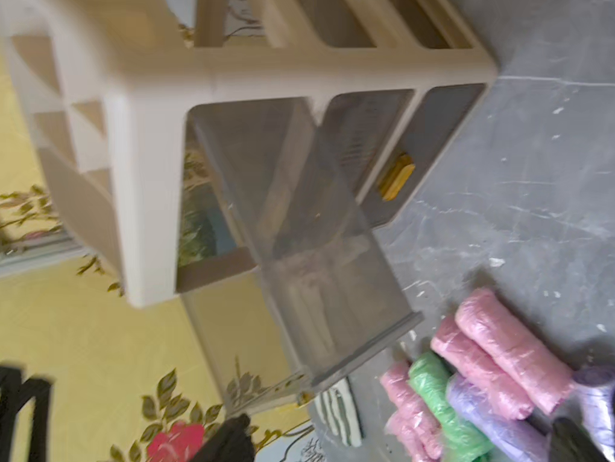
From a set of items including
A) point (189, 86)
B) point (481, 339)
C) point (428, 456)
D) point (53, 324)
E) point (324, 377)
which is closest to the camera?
point (324, 377)

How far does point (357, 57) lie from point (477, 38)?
14.0 cm

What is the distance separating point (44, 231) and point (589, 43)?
0.917 m

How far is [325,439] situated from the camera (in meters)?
0.791

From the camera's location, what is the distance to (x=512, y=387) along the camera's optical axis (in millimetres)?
317

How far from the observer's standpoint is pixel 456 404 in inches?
14.68

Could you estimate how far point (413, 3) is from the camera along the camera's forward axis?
29.4cm

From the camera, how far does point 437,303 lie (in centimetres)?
41.7

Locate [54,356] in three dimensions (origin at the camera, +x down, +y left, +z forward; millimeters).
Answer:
(200, 428, 832)

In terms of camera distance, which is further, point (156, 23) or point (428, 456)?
point (428, 456)

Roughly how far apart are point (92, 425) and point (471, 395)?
699 millimetres

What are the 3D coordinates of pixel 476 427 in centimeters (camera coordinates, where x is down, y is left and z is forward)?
(17.7, -16.5, 37.8)

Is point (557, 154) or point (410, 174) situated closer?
point (557, 154)

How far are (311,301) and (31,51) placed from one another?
192mm

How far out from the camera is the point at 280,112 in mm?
207

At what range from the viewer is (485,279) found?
1.148 feet

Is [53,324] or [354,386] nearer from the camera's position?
[354,386]

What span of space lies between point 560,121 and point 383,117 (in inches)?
4.96

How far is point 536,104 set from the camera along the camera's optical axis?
0.874 ft

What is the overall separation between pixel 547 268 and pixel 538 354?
64 millimetres

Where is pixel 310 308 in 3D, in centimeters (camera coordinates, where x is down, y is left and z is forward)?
(3.0, -0.3, 17.6)

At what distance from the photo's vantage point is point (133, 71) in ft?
0.584

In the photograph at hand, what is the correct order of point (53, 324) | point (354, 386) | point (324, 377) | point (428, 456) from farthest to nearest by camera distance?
point (53, 324)
point (354, 386)
point (428, 456)
point (324, 377)
